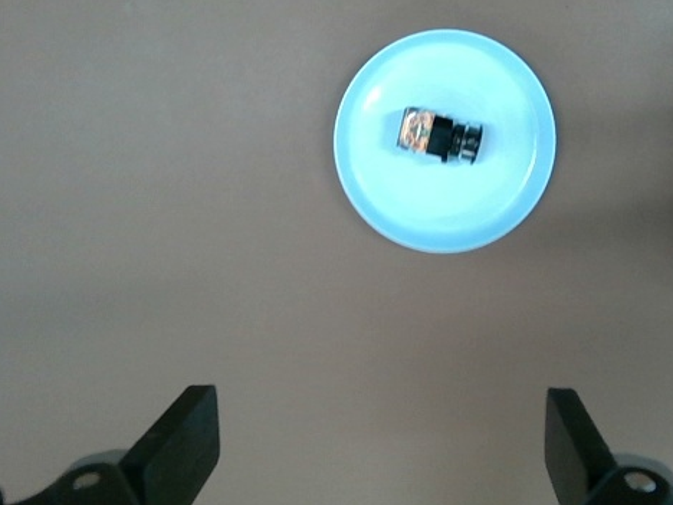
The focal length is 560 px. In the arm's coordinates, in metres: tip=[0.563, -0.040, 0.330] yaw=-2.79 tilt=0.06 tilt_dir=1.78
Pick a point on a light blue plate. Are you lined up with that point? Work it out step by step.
Light blue plate: pixel (430, 205)
Where the gripper would land: (408, 222)
Offset right in the image ≈ 0.020 m
Offset up in the image ≈ 0.014 m
Image right, in the arm's axes = (cos(yaw), sin(yaw)) = (cos(-2.79), sin(-2.79)) = (-0.939, -0.344)
Image up, in the arm's axes = (-sin(yaw), cos(yaw)) = (0.344, -0.939)
Move = offset right · image right + offset up · image up = 0.020 · (-0.939, -0.344) + 0.014 · (0.344, -0.939) = (-0.014, -0.020) m
New position = tip + move = (0.563, -0.040) + (-0.014, -0.020) = (0.549, -0.060) m
Length of the move = √((-0.014)² + (-0.020)²) = 0.024 m
Lined up (within 0.02 m)? 0.024 ≥ 0.02, so no
